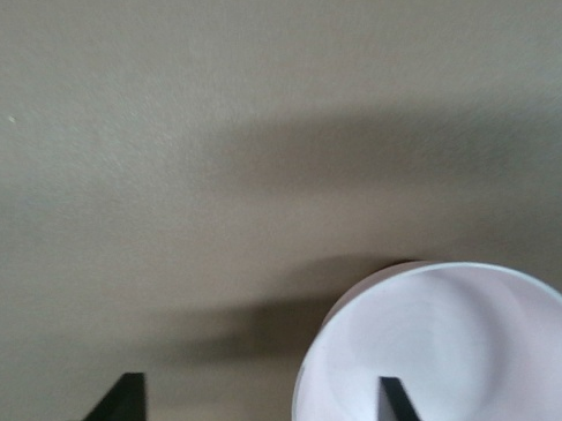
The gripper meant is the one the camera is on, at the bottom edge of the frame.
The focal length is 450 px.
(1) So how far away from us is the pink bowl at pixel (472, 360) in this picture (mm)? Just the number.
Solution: 205
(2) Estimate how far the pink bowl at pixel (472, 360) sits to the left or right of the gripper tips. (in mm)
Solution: right: 95
